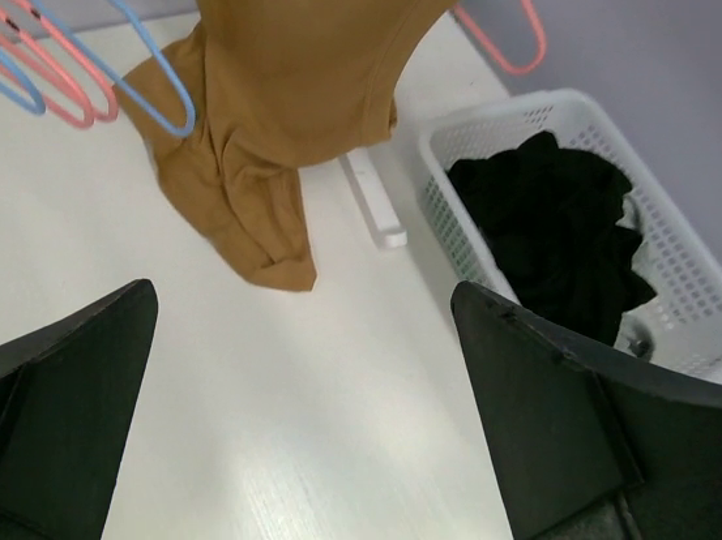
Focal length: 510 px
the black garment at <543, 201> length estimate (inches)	7.6
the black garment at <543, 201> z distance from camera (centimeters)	45.7
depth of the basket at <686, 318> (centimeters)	56.6
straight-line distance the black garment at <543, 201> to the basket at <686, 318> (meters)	0.268
